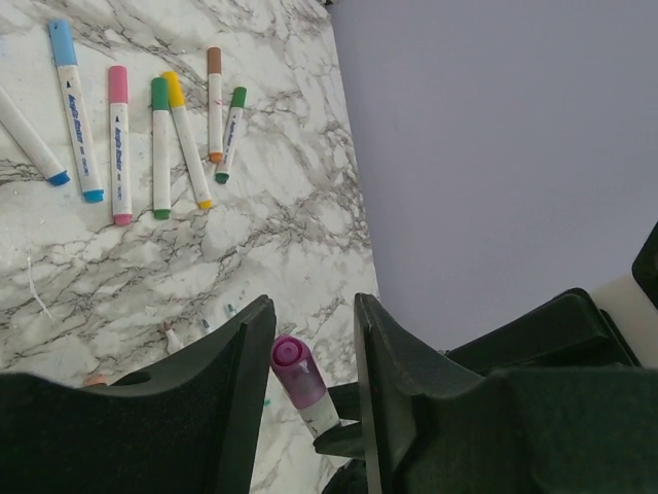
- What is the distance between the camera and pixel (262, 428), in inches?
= 16.1
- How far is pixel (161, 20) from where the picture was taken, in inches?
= 14.3
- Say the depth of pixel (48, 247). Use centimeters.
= 25.1
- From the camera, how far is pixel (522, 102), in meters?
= 0.655
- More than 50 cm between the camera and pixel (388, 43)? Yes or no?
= Yes
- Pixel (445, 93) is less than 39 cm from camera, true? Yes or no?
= No
